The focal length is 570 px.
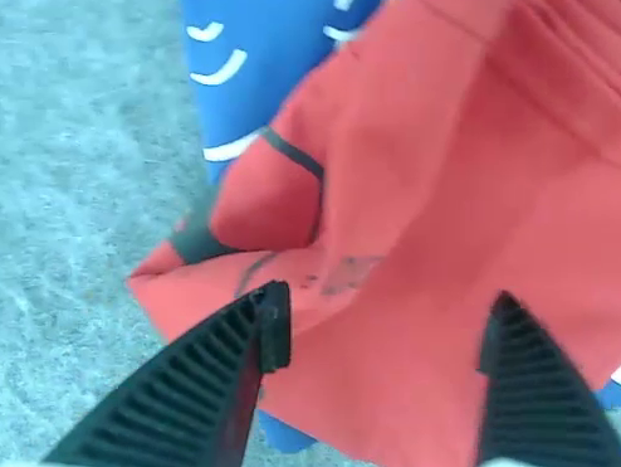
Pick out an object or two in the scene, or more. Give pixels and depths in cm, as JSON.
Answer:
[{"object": "red shirt", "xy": [483, 196], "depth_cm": 17.3}, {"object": "blue shirt", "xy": [282, 18], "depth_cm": 16.9}]

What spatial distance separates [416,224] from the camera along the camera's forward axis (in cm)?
17.8

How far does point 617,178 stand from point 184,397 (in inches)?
5.45

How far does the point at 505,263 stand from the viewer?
0.179m

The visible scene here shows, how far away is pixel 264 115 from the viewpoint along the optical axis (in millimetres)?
180

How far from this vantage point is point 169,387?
98mm

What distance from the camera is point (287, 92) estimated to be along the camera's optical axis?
17.7 centimetres

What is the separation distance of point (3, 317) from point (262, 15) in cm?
16.6

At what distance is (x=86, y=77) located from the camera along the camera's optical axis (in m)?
0.205

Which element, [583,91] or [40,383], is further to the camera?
[40,383]

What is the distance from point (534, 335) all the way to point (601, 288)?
8.3cm

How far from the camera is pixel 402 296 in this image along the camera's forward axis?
7.27 inches

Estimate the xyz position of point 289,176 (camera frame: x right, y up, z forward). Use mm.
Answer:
(-6, 17, 171)

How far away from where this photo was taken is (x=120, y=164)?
216 millimetres

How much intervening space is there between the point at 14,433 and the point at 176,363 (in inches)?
7.96

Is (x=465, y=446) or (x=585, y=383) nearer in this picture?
(x=585, y=383)

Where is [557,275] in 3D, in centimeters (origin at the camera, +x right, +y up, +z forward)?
(7.8, -1.3, 17.7)

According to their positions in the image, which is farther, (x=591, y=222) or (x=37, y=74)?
(x=37, y=74)
